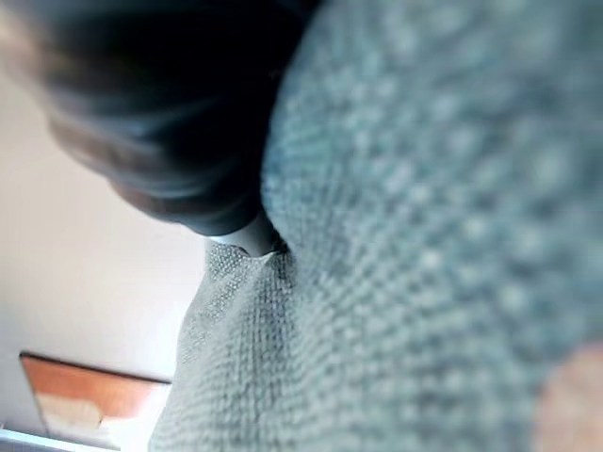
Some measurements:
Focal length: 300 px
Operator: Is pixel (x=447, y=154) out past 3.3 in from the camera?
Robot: no
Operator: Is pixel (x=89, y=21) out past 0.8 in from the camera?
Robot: yes
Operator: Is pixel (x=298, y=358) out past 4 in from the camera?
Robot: no
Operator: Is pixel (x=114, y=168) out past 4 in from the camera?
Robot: no
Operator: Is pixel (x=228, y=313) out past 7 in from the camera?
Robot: no
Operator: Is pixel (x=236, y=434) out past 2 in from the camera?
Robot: yes
